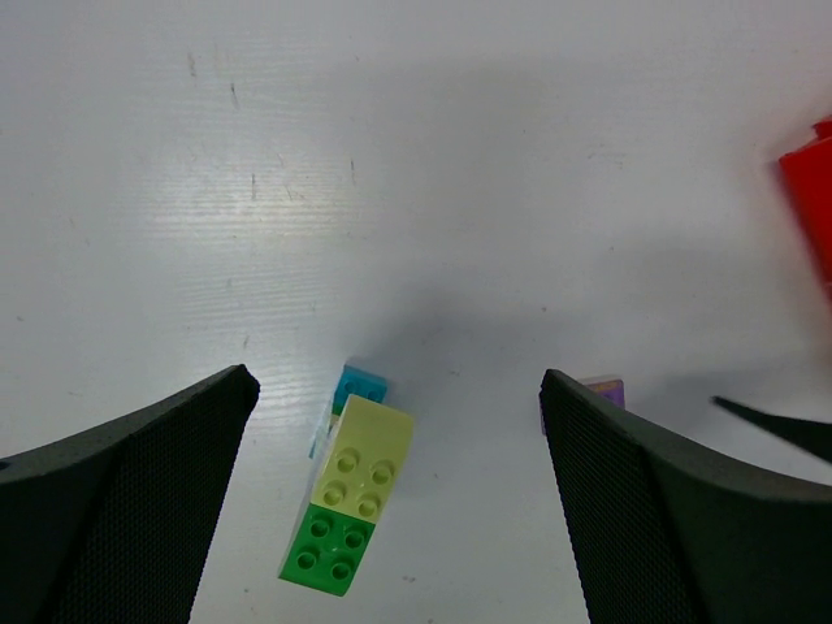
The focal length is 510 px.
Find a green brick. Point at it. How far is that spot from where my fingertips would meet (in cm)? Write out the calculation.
Where the fingertips would meet: pixel (393, 375), depth ≈ 14.9 cm
Green brick: pixel (330, 542), depth ≈ 22.3 cm
Forward = object depth - fingertip depth = 22.3 - 14.9 = 7.4 cm
Right of the fingertips ≈ -3.1 cm
Down from the fingertips ≈ 8.3 cm
Straight-line distance = √(forward² + right² + down²) = √(7.4² + (-3.1)² + 8.3²) = 11.5 cm
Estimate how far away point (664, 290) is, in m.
0.363
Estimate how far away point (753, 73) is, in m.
0.348
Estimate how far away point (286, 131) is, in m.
0.320
